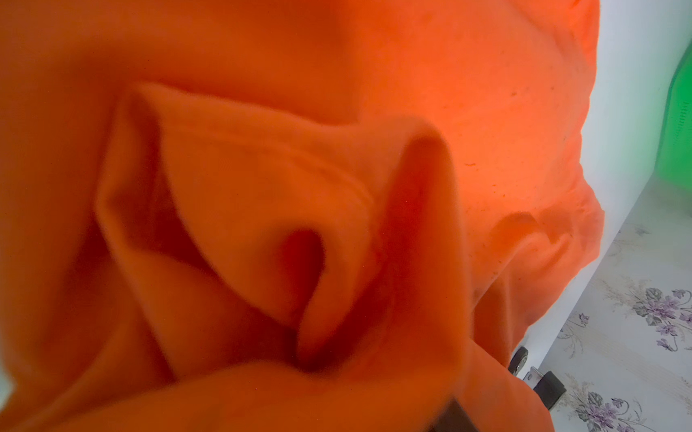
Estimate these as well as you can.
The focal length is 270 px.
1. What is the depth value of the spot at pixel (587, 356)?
0.582 meters.
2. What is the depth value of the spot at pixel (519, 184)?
0.145 meters.
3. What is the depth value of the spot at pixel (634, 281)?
0.560 meters.
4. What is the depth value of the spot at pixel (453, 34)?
0.088 meters.
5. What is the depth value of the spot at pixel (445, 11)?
0.083 meters.
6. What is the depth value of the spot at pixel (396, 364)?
0.070 meters.
